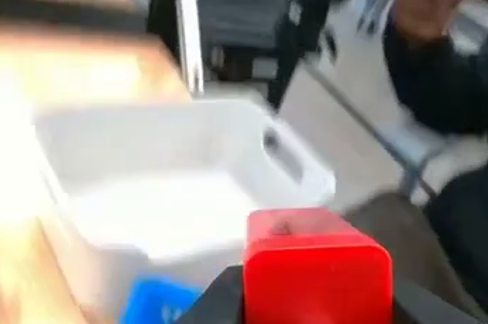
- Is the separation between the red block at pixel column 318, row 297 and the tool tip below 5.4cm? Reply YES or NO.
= YES
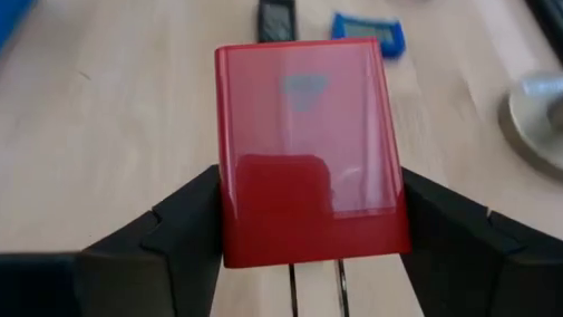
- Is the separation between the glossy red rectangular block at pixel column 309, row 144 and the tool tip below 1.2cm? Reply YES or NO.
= NO
